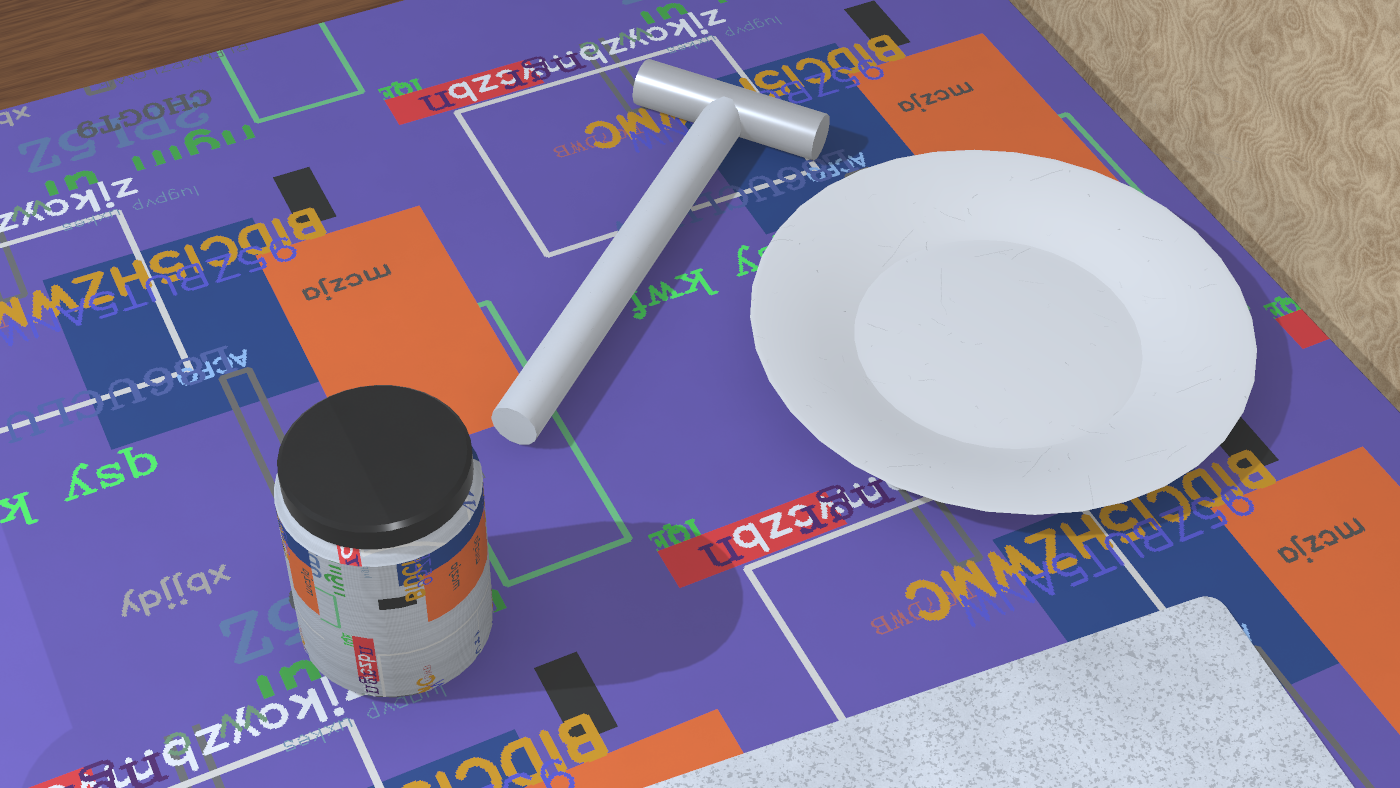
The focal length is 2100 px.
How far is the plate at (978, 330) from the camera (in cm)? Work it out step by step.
Physical size ~ 25.7 cm
Edges: (750, 314), (1256, 350)
Apparent size = sqrt((1256 - 750)**2 + (350 - 314)**2) = 507 px
Depth = focal length * physical size / apparent size = 2100 * 25.7 / 507 = 106.4 cm
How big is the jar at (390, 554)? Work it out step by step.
Physical size ~ 14.0 cm
Edges: (359, 387), (417, 693)
Apparent size = sqrt((417 - 359)**2 + (693 - 387)**2) = 311 px
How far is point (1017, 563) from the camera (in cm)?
99.1
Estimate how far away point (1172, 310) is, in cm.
109.2
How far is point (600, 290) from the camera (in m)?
1.069
